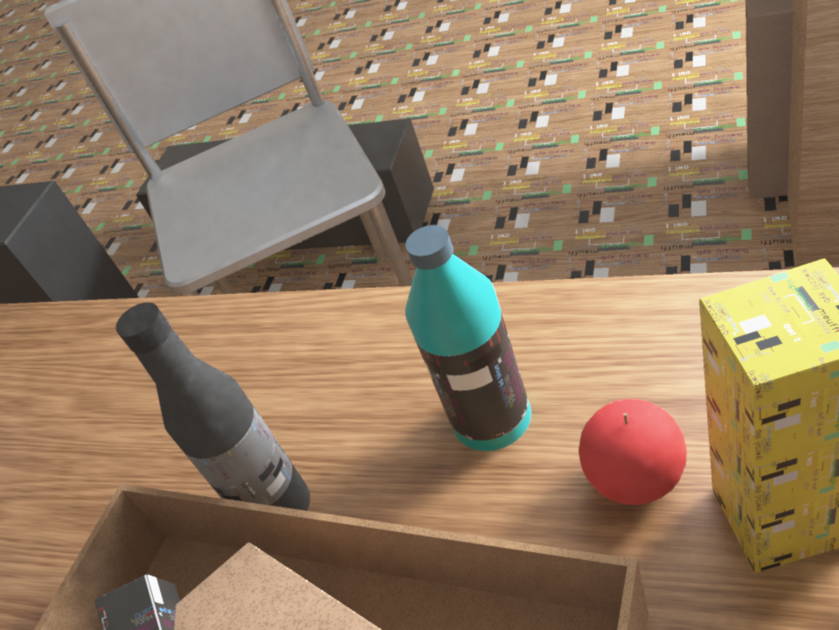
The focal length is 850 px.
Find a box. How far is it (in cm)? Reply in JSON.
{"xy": [775, 411], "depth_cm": 44.0}
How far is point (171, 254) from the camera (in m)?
1.596
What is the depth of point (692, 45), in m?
2.415
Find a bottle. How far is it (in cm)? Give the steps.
Position in the image: (465, 344)
Endpoints: (421, 354), (504, 320)
Size in the image = sqrt((504 - 421)^2 + (354 - 320)^2) = 90 px
Real size ≈ 6.4 cm
Distance from the camera = focal length * real size / size in the image = 850 * 6.4 / 90 = 60.4 cm
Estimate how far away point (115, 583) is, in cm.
66.0
